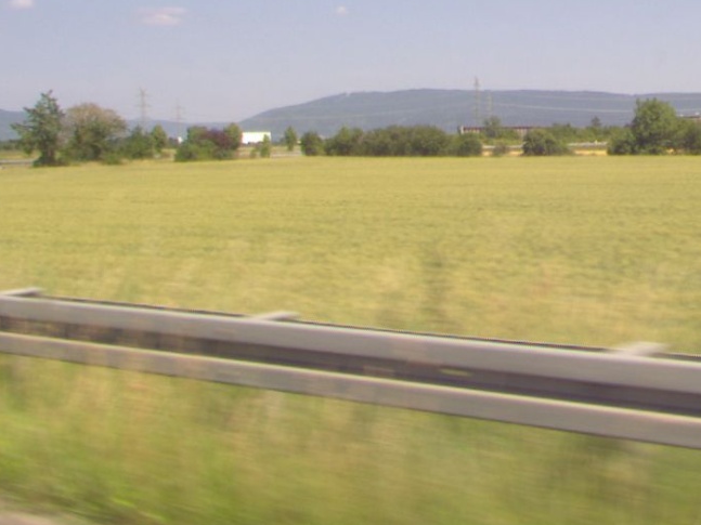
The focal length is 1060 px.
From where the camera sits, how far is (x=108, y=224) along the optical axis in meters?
37.7

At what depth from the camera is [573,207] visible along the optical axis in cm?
3758

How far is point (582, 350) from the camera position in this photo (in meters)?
11.1

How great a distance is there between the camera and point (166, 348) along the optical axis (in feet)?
18.1

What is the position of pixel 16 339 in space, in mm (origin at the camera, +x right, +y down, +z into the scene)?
(-1638, 353, 5949)

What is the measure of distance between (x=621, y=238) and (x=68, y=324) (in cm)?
2127

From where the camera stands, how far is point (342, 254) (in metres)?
24.6

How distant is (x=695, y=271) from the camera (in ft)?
63.3

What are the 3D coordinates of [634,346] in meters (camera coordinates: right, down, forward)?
(3.05, 0.90, 11.25)

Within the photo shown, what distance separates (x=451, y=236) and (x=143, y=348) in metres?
22.1

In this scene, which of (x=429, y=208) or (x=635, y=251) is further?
(x=429, y=208)

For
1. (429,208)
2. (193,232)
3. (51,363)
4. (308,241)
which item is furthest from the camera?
(429,208)

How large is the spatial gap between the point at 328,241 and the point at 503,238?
4466 mm

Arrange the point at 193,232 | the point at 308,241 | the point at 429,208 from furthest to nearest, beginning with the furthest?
1. the point at 429,208
2. the point at 193,232
3. the point at 308,241

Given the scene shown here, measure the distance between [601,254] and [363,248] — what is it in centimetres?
625

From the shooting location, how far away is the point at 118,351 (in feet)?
18.3

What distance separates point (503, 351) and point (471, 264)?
9744 mm

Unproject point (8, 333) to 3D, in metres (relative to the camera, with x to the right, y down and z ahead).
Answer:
(-1.76, 0.34, 6.24)

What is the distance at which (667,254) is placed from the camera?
70.2ft

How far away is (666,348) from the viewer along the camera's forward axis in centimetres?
1112

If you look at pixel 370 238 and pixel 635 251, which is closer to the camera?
pixel 635 251

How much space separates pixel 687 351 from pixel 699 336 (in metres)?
0.81

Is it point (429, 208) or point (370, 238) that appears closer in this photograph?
point (370, 238)
